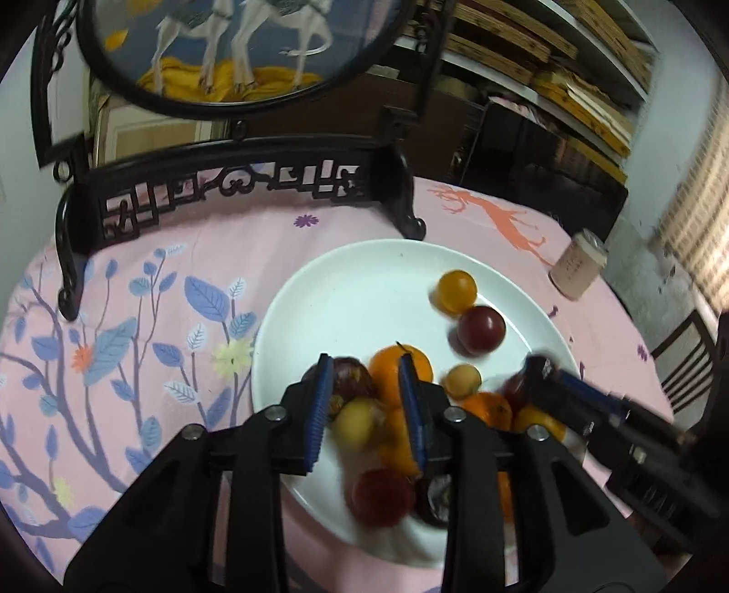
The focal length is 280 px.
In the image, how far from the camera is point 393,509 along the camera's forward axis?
0.100 m

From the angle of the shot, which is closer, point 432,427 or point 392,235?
point 432,427

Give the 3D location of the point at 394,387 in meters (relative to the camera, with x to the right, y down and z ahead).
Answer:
(0.017, 0.054, 0.147)

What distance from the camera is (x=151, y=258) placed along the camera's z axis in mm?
199

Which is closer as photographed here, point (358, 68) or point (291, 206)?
point (358, 68)

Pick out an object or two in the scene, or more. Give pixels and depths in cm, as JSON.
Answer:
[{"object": "white plate", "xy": [356, 273], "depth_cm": 22.5}, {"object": "small yellow-green fruit", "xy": [353, 419], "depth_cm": 13.1}]

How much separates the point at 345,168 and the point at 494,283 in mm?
203

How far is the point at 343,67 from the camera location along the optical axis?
0.203 m

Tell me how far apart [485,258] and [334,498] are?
312 mm

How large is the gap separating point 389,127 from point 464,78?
917 mm

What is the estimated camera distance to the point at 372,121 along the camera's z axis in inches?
33.29

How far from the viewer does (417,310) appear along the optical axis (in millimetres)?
234

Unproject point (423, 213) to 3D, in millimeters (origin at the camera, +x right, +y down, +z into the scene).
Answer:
(80, -104, 369)

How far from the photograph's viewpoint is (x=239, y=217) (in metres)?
0.270

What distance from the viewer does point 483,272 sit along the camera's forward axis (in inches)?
10.07

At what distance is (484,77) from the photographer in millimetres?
753

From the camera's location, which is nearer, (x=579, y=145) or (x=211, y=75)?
(x=211, y=75)

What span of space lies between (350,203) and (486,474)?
1.051ft
